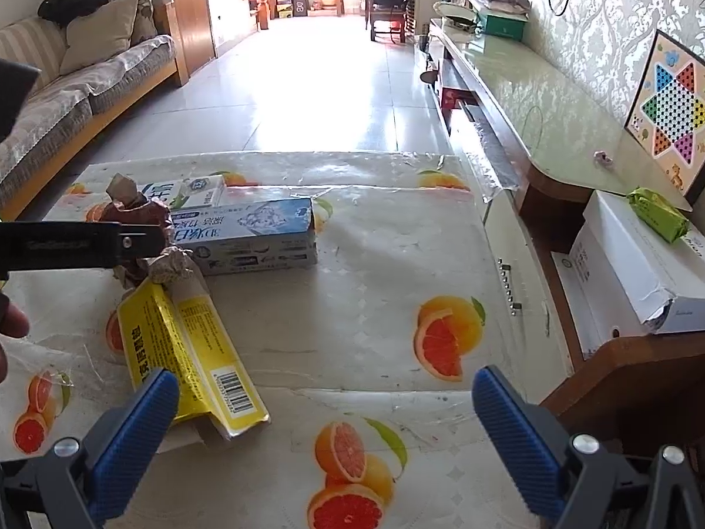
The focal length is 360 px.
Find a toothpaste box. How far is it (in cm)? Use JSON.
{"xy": [265, 234], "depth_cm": 26.7}
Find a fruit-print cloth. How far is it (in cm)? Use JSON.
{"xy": [412, 501], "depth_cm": 16.9}
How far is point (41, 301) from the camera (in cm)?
27.7
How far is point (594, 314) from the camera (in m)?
0.434
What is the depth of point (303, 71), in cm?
199.9
